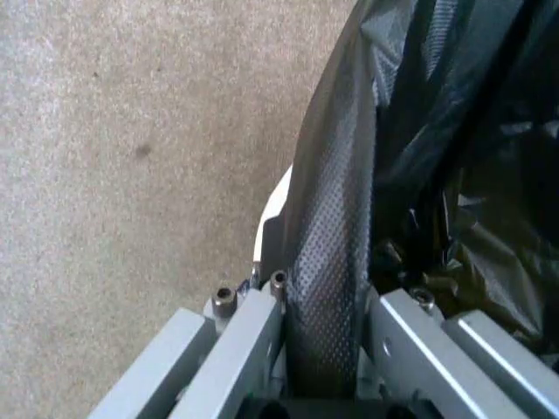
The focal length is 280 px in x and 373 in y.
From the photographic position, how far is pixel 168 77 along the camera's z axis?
374mm

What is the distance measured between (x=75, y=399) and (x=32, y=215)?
0.17 meters

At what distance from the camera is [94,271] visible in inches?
13.14

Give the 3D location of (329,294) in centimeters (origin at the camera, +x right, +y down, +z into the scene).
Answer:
(1.6, 1.9, 8.4)

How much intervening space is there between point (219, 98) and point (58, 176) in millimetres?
207

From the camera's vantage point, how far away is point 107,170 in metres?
0.35

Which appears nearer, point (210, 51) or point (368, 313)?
point (368, 313)

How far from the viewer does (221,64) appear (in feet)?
1.30

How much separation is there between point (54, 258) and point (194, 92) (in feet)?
0.74

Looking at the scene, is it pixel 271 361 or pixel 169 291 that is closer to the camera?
pixel 271 361

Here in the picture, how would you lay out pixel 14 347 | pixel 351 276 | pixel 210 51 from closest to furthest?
pixel 351 276
pixel 14 347
pixel 210 51

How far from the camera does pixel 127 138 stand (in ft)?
1.16

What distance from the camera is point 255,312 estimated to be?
0.270 ft

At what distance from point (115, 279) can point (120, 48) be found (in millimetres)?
220

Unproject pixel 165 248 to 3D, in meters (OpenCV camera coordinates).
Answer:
(-0.142, 0.036, 0.359)

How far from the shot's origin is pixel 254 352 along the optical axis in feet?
0.24

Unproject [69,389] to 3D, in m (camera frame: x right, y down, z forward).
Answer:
(-0.236, 0.152, 0.317)

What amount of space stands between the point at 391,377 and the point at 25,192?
402 millimetres

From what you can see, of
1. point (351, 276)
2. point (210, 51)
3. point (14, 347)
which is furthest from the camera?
point (210, 51)

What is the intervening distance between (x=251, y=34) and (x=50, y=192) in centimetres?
30.0

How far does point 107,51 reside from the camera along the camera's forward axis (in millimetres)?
355

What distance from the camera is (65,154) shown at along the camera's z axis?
333 mm
